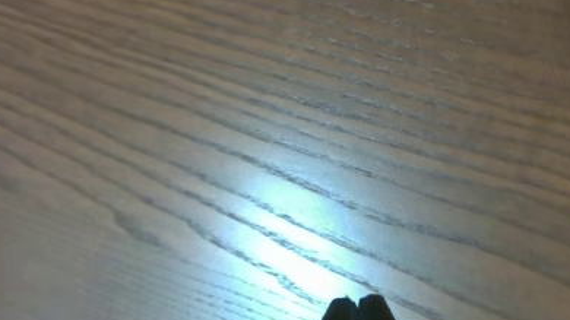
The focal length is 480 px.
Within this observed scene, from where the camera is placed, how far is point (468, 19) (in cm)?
16.1

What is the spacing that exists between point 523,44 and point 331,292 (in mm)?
131

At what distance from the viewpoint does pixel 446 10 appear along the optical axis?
0.537 ft

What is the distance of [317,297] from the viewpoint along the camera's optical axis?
21.6 centimetres

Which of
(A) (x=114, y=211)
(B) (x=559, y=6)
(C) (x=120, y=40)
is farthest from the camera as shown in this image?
(A) (x=114, y=211)

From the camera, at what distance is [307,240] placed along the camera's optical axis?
211 mm

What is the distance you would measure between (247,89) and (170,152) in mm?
52

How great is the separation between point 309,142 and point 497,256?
89 millimetres

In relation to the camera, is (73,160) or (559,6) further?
(73,160)

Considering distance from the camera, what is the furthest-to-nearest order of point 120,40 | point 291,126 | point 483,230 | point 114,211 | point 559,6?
point 114,211
point 120,40
point 291,126
point 483,230
point 559,6

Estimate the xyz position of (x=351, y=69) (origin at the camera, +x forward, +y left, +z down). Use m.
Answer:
(0.184, -0.026, -0.035)

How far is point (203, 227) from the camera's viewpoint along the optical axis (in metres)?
0.232

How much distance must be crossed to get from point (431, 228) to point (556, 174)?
0.170ft

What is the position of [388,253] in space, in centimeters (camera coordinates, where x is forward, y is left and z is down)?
(19.7, -4.4, 4.0)

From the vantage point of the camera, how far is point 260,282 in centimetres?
22.7

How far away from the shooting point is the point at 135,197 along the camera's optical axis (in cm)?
24.4

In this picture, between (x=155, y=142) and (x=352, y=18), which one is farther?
(x=155, y=142)

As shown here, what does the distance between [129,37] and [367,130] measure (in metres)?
0.116

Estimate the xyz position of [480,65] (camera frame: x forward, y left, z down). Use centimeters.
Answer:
(16.3, -7.1, -3.4)

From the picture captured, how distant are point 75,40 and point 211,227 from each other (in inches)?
4.23

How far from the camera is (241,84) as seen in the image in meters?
0.205

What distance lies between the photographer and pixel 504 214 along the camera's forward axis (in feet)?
0.566

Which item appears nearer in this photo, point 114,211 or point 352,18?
point 352,18
